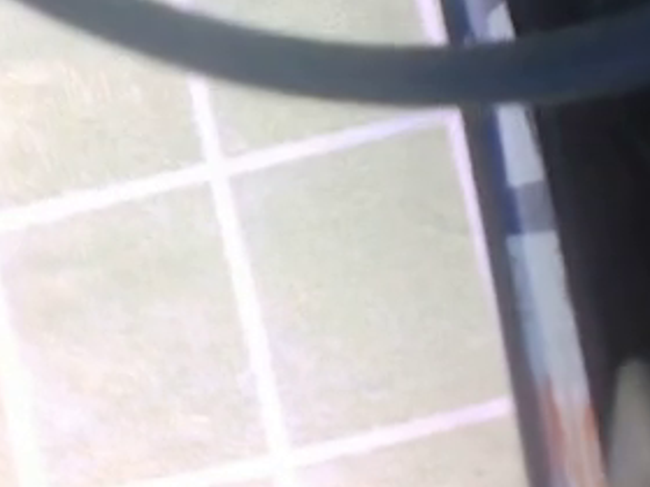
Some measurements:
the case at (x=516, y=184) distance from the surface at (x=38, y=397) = 8 centimetres.
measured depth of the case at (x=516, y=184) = 21 centimetres.
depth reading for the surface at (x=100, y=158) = 22 centimetres.
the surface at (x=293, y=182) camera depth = 22 centimetres.
